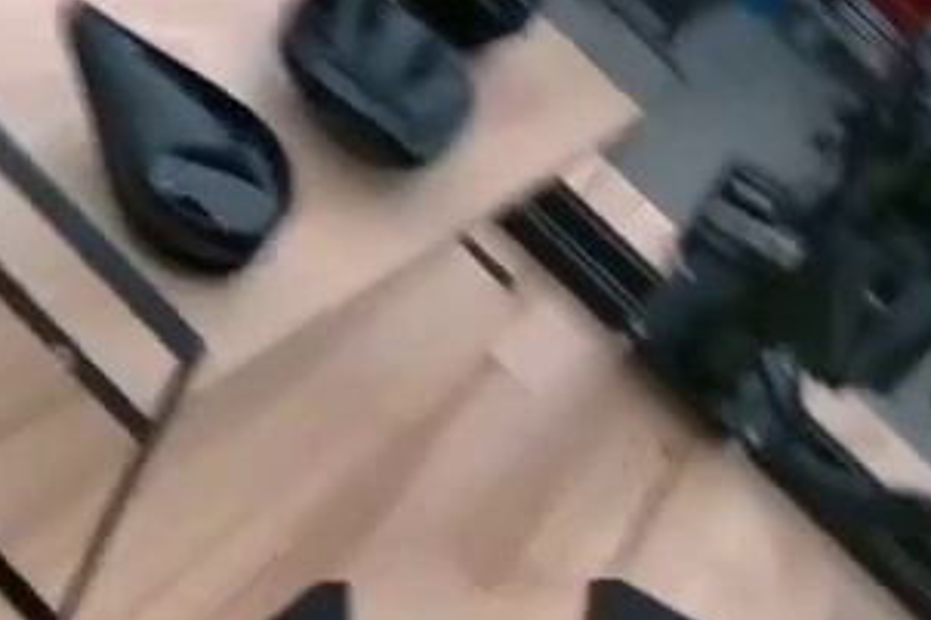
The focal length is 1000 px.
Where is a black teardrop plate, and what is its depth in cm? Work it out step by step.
Position in the image: (195, 155)
Opposite edges: (117, 199), (199, 75)
Apparent size = √((199 − 117)² + (199 − 75)²) = 149 px
Actual size ≈ 4.9 cm
Depth = focal length × actual size / apparent size = 1000 × 4.9 / 149 = 32.9 cm
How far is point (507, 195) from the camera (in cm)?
45.1
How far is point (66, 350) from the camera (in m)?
0.296
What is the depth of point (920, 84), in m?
0.478
